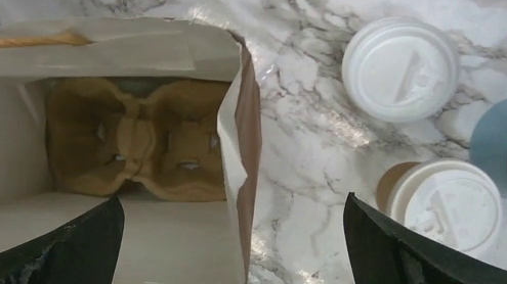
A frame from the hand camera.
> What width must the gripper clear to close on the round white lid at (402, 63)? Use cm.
About 10 cm
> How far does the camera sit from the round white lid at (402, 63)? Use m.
About 0.36 m
